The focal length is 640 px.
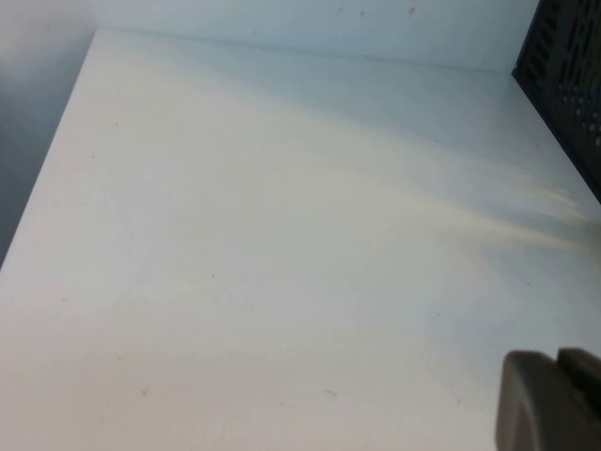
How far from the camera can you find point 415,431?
284 mm

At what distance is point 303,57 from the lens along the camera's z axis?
0.57 meters

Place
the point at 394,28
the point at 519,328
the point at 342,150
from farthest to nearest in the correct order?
the point at 394,28 > the point at 342,150 > the point at 519,328

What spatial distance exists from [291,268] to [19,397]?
0.489 ft

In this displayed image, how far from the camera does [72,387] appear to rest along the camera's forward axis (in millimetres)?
274

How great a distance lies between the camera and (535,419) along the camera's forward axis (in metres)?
0.09

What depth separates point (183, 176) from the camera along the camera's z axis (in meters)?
0.41

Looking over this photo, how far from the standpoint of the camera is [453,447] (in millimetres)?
280

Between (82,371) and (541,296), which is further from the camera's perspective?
(541,296)

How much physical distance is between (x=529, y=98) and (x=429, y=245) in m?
0.26

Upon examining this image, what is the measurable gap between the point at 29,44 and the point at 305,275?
36.4 cm

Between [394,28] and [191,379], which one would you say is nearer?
[191,379]

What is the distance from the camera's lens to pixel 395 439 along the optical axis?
0.28m

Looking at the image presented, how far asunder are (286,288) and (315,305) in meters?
0.02

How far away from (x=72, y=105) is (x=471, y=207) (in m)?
0.28

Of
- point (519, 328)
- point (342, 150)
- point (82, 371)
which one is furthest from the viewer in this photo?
point (342, 150)

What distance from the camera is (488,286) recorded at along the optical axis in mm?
368

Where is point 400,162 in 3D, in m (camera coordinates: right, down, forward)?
(0.071, -0.045, 0.460)

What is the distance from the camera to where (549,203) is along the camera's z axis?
1.466 feet

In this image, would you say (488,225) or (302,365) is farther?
(488,225)

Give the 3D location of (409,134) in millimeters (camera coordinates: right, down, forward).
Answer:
(84, -69, 494)

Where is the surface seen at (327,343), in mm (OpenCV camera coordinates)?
(13, 58, 316)

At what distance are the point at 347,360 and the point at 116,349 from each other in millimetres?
108
